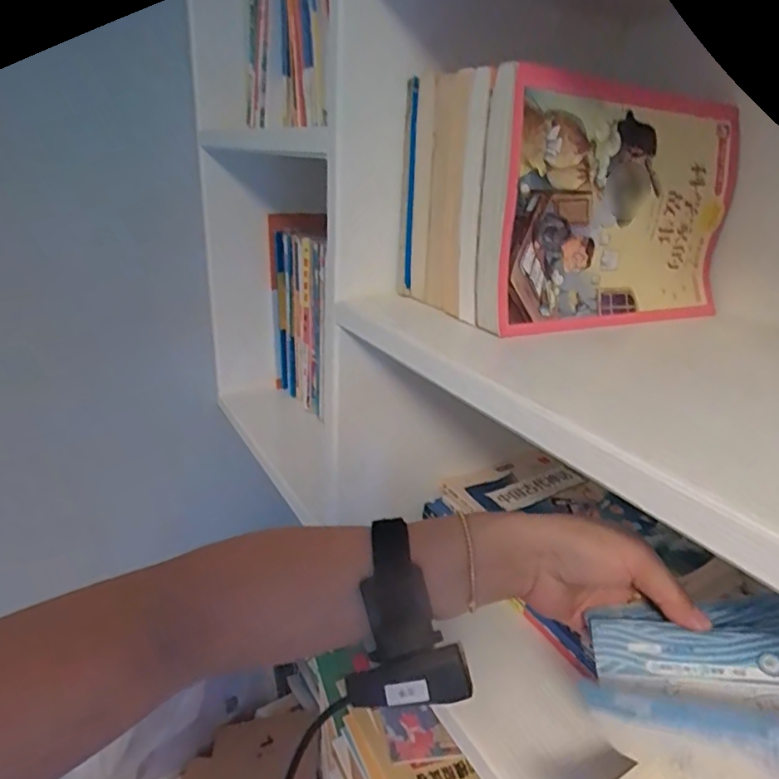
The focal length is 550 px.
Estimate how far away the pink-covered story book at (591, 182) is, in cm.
42.3
